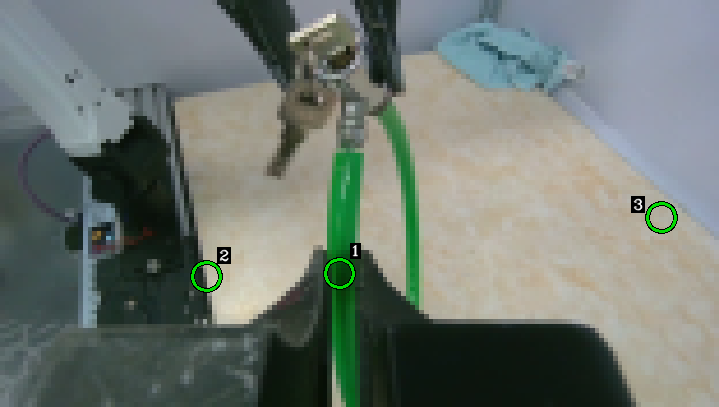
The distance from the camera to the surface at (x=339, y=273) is 114 mm.
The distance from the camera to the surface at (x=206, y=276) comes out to 456 mm.
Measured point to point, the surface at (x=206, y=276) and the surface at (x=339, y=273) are 394 mm apart.
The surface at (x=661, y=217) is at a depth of 560 mm.
